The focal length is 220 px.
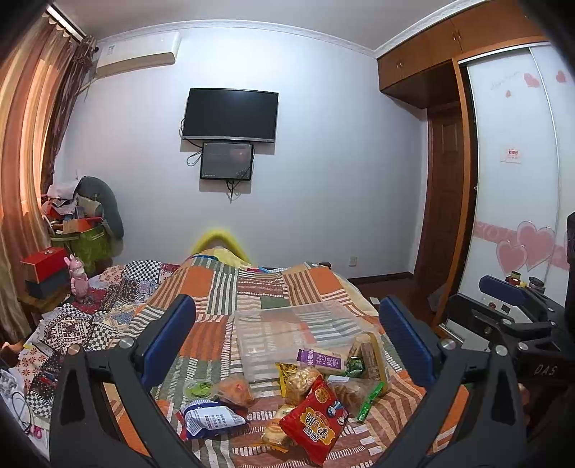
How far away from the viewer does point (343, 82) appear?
1712mm

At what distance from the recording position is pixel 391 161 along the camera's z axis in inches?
79.00

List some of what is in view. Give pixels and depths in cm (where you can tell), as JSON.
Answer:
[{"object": "blue-and-white packet", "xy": [210, 417]}, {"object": "patchwork quilt", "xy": [215, 284], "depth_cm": 82.8}]

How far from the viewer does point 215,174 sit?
1.57m

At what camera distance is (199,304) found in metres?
0.71

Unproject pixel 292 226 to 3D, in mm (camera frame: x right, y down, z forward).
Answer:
(37, -49, 1891)

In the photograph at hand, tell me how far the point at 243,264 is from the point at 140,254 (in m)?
1.15

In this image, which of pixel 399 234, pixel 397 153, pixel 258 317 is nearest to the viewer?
pixel 258 317

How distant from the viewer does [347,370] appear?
0.33 metres

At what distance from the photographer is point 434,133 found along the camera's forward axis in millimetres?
1879

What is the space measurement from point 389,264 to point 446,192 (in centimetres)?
101.6

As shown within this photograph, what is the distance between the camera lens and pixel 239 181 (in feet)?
5.57

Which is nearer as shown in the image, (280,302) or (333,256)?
(280,302)

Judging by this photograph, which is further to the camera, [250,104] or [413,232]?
[413,232]

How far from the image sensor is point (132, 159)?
141.5 centimetres

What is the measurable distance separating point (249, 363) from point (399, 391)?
0.27m

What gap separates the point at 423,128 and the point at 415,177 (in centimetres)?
63.2

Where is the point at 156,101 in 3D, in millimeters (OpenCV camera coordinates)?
(-1106, -1094, 1362)
